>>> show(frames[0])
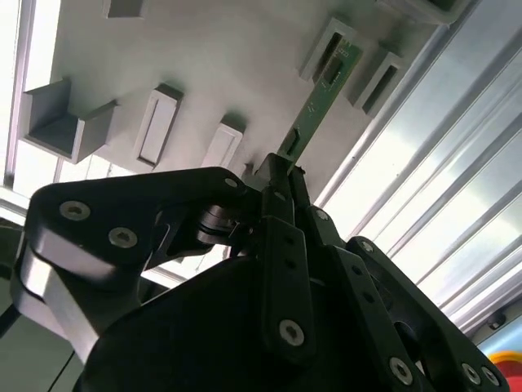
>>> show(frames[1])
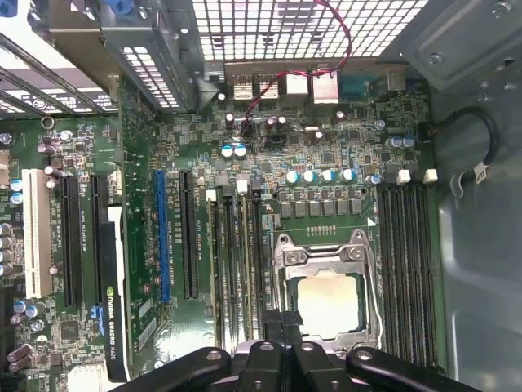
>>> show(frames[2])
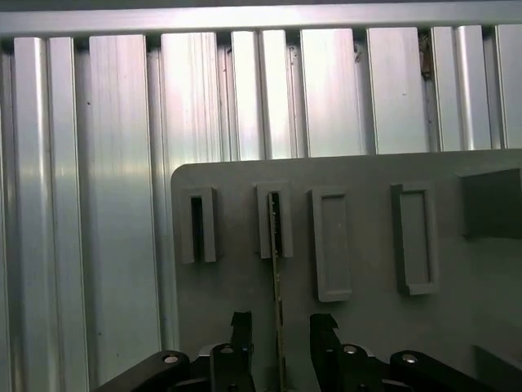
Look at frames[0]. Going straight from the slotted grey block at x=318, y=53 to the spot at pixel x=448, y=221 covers 7 inches.
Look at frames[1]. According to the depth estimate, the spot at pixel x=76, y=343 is 9 inches from the camera.
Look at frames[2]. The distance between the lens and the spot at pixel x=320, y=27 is 7 inches.
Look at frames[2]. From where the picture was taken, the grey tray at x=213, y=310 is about 7 inches away.
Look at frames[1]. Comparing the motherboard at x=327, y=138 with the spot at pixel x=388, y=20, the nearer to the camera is the spot at pixel x=388, y=20.
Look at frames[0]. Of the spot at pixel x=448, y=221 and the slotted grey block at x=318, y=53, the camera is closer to the slotted grey block at x=318, y=53.
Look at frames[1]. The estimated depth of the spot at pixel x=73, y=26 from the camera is 5 inches.
